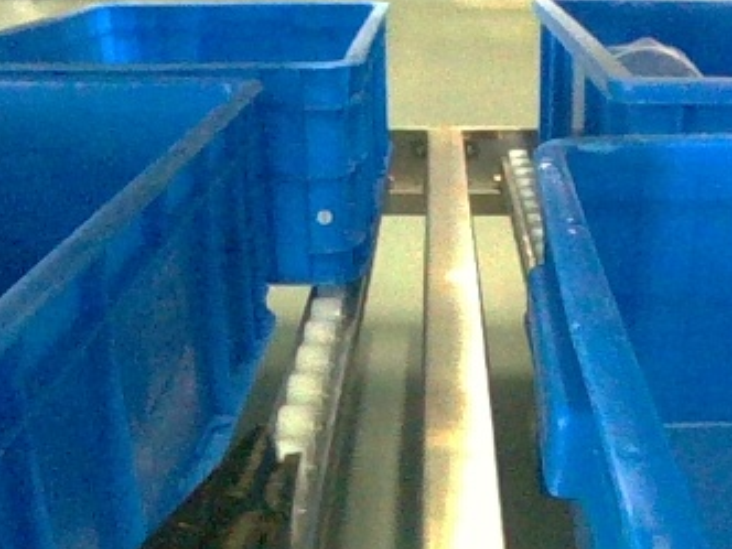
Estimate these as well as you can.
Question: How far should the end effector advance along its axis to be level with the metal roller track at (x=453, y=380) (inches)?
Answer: 14.1 in

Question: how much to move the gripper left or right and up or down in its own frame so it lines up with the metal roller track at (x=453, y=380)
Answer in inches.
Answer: 0.4 in left, 10.7 in down

